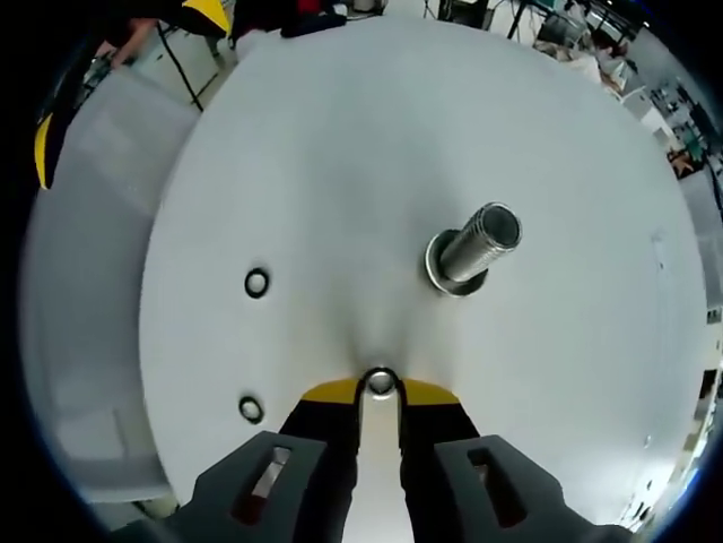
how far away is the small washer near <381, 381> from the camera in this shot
11.6cm
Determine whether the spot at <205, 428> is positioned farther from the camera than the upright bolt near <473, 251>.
yes
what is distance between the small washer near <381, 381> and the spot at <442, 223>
9.5cm
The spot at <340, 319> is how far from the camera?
12.4cm
